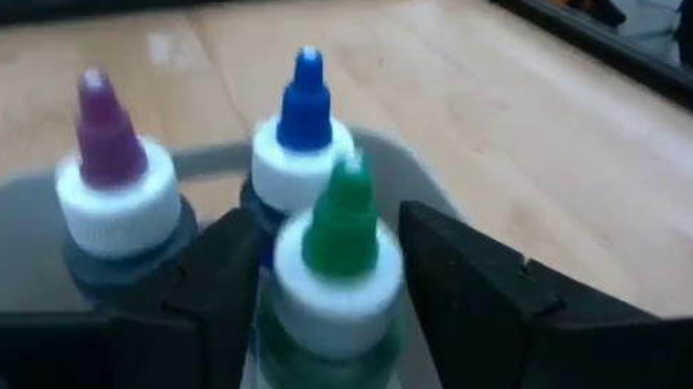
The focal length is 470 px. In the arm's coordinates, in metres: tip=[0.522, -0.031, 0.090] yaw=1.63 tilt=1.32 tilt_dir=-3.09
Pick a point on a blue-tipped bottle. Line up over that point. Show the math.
Blue-tipped bottle: pixel (302, 144)
Spot straight below the gripper: below the picture
Offset right in the picture ≈ -0.006 m
Offset up in the picture ≈ 0.015 m
Picture right, in the arm's axes = (cos(yaw), sin(yaw)) = (cos(1.63), sin(1.63)) = (-0.059, 0.998)
Picture up, in the arm's axes = (-sin(yaw), cos(yaw)) = (-0.998, -0.059)
Move = offset right × picture right + offset up × picture up = -0.006 × (-0.059, 0.998) + 0.015 × (-0.998, -0.059) = (-0.015, -0.007) m
Target = tip + move = (0.522, -0.031) + (-0.015, -0.007) = (0.507, -0.038) m
Length of the move = √((-0.015)² + (-0.007)²) = 0.017 m
Lined up before moving (within 0.02 m)? 0.017 < 0.02, so yes
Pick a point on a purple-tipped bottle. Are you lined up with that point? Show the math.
Purple-tipped bottle: pixel (114, 185)
Spot straight below the gripper: below the picture
Offset right in the picture ≈ -0.049 m
Offset up in the picture ≈ 0.000 m
Picture right, in the arm's axes = (cos(yaw), sin(yaw)) = (cos(1.63), sin(1.63)) = (-0.059, 0.998)
Picture up, in the arm's axes = (-sin(yaw), cos(yaw)) = (-0.998, -0.059)
Move = offset right × picture right + offset up × picture up = -0.049 × (-0.059, 0.998) + 0.000 × (-0.998, -0.059) = (0.003, -0.049) m
Target = tip + move = (0.522, -0.031) + (0.003, -0.049) = (0.525, -0.080) m
Length of the move = √(0.003² + (-0.049)²) = 0.049 m
Lined up (within 0.02 m)? 0.049 ≥ 0.02, so no
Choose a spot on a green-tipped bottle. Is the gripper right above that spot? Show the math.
Green-tipped bottle: pixel (337, 254)
Spot straight below the gripper: below the picture
Offset right in the picture ≈ -0.001 m
Offset up in the picture ≈ -0.021 m (measured in the arm's xy plane; from this camera angle, the point appears above the landing spot)
Picture right, in the arm's axes = (cos(yaw), sin(yaw)) = (cos(1.63), sin(1.63)) = (-0.059, 0.998)
Picture up, in the arm's axes = (-sin(yaw), cos(yaw)) = (-0.998, -0.059)
Move = offset right × picture right + offset up × picture up = -0.001 × (-0.059, 0.998) + (-0.021) × (-0.998, -0.059) = (0.021, 0.000) m
Target = tip + move = (0.522, -0.031) + (0.021, 0.000) = (0.543, -0.031) m
Length of the move = √(0.021² + 0.000²) = 0.021 m
Lined up (within 0.02 m)? 0.021 ≥ 0.02, so no
